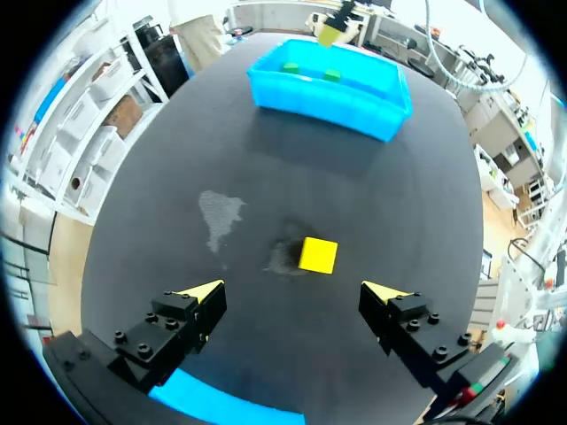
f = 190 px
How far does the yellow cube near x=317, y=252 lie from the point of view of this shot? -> 16.9cm
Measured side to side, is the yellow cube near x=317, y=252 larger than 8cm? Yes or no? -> no
